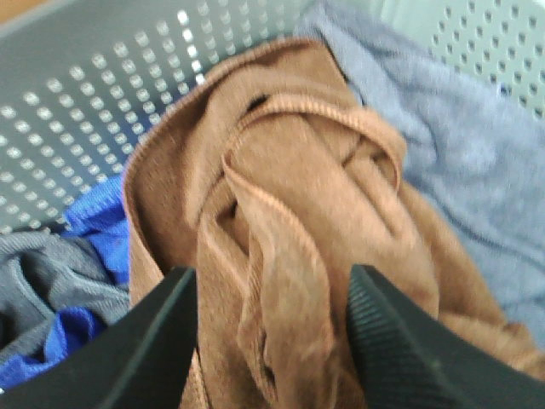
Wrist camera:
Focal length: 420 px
What's the sideways correction so the jaws line up with the bright blue cloth at (74, 327) in metres?
=> Left: 0.091 m.
what sideways move puts the gripper in line with the perforated grey basket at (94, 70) in metres?
=> Left: 0.075 m.
Sideways, where's the grey cloth at (475, 159) compared to the fingertips in metres?
=> Right: 0.117 m.
